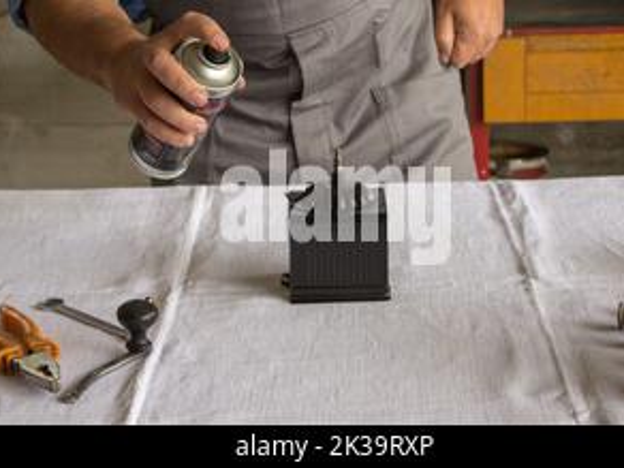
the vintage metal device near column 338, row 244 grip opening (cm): 10
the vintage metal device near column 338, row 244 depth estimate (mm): 2156
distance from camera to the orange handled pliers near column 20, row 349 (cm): 204
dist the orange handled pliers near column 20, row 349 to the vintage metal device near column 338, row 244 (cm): 33
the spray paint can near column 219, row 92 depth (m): 2.03
